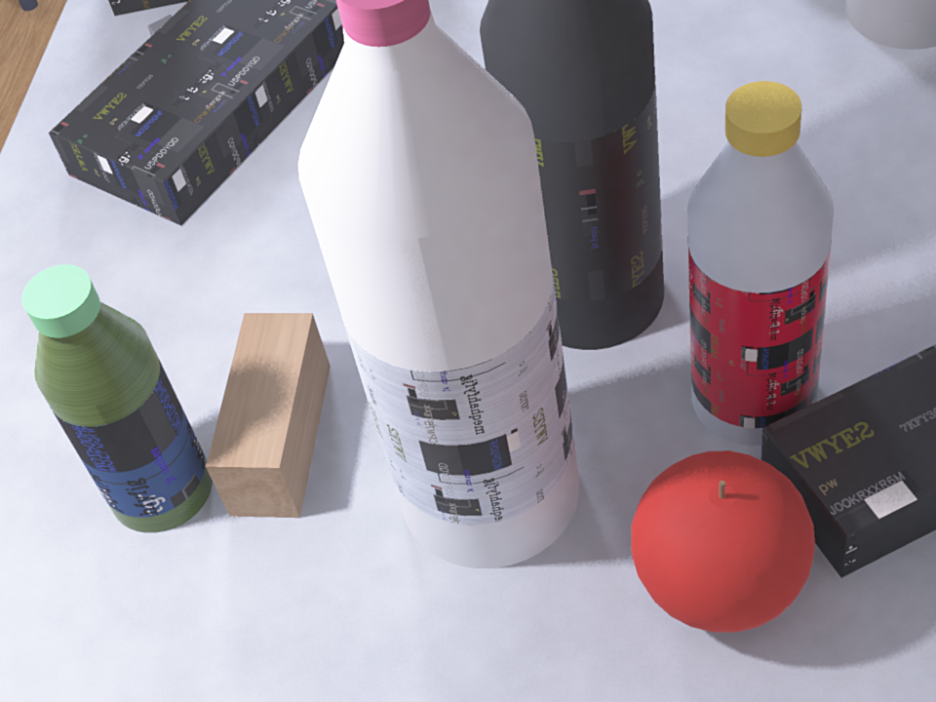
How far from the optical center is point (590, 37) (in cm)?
62.9

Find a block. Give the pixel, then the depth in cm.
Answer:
(269,415), 72.6 cm

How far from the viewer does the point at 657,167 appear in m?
0.72

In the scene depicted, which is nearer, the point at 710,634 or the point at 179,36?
the point at 710,634

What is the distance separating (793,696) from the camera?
652 mm

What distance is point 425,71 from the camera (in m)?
0.51

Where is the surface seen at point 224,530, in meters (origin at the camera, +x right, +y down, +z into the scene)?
(-0.120, 0.089, 0.743)

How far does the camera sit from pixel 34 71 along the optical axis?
2363 millimetres

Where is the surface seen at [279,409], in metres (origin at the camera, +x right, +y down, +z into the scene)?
(-0.091, 0.028, 0.728)

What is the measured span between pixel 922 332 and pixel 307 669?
0.35 metres

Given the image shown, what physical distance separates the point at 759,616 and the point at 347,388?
0.26 metres

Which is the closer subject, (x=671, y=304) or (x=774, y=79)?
(x=671, y=304)

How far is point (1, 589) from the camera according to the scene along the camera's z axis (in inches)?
29.09

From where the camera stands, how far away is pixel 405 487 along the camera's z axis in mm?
682

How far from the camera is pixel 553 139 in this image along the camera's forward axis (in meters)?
0.67

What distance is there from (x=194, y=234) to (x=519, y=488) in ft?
0.99

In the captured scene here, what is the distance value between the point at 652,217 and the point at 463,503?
0.568ft

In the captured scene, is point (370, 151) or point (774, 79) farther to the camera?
point (774, 79)
